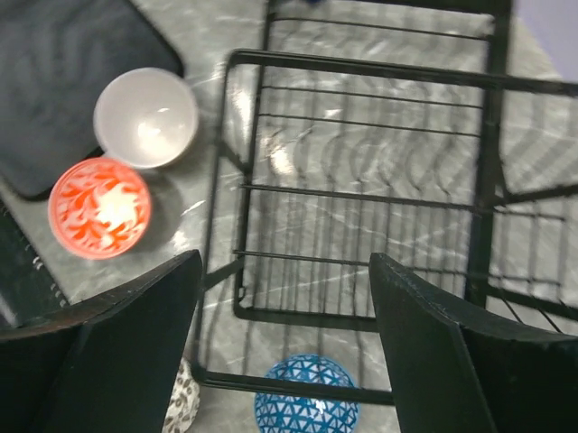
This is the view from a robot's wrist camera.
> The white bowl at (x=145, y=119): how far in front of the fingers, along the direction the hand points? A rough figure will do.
30 cm.
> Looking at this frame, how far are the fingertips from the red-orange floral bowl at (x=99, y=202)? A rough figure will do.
38 cm.
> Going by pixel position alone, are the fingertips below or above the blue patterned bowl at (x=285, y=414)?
Above.
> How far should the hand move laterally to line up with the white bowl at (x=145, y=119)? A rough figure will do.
19 cm to the left.
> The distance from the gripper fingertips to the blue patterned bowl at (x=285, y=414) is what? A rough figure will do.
33 cm.
